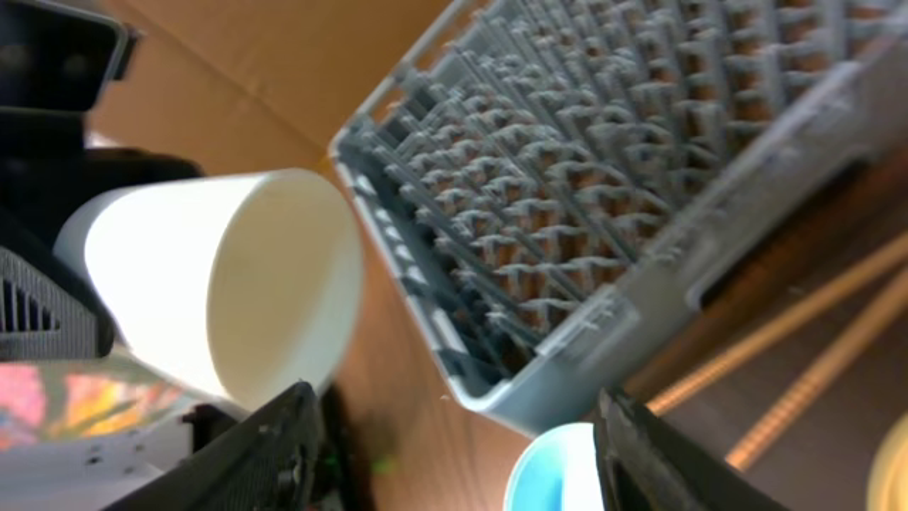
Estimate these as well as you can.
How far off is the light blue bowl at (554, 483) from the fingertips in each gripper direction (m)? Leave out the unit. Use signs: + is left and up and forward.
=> (-0.078, -0.231, 0.172)
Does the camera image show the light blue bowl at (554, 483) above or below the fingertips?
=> below
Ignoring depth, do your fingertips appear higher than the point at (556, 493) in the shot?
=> yes
